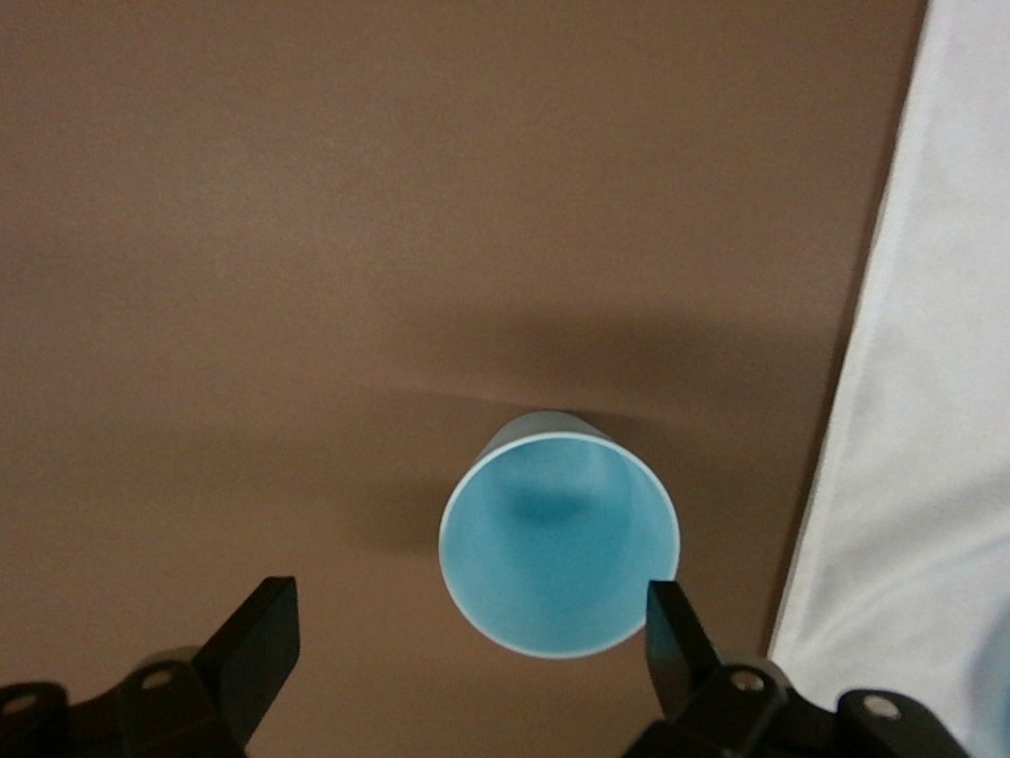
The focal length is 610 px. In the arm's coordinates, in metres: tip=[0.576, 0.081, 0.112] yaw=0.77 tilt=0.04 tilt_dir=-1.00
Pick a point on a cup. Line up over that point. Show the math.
Cup: pixel (559, 529)
Spot straight below the gripper: (486, 509)
Offset right in the image ≈ 0.031 m
Offset up in the image ≈ -0.014 m
Image right, in the arm's axes = (cos(yaw), sin(yaw)) = (cos(0.77), sin(0.77)) = (0.718, 0.696)
Image up, in the arm's axes = (-sin(yaw), cos(yaw)) = (-0.696, 0.718)
Move = offset right × image right + offset up × image up = 0.031 × (0.718, 0.696) + (-0.014) × (-0.696, 0.718) = (0.032, 0.012) m
Goal = tip + move = (0.576, 0.081) + (0.032, 0.012) = (0.608, 0.093) m
Distance to move = √(0.032² + 0.012²) = 0.034 m
Lined up already (within 0.02 m)? 0.034 ≥ 0.02, so no
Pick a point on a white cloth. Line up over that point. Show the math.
White cloth: pixel (895, 604)
Spot straight below the gripper: (486, 509)
Offset right in the image ≈ 0.189 m
Offset up in the image ≈ -0.058 m
Image right, in the arm's axes = (cos(yaw), sin(yaw)) = (cos(0.77), sin(0.77)) = (0.718, 0.696)
Image up, in the arm's axes = (-sin(yaw), cos(yaw)) = (-0.696, 0.718)
Move = offset right × image right + offset up × image up = 0.189 × (0.718, 0.696) + (-0.058) × (-0.696, 0.718) = (0.176, 0.090) m
Goal = tip + move = (0.576, 0.081) + (0.176, 0.090) = (0.752, 0.171) m
Distance to move = √(0.176² + 0.090²) = 0.198 m
Lined up already (within 0.02 m)? 0.198 ≥ 0.02, so no
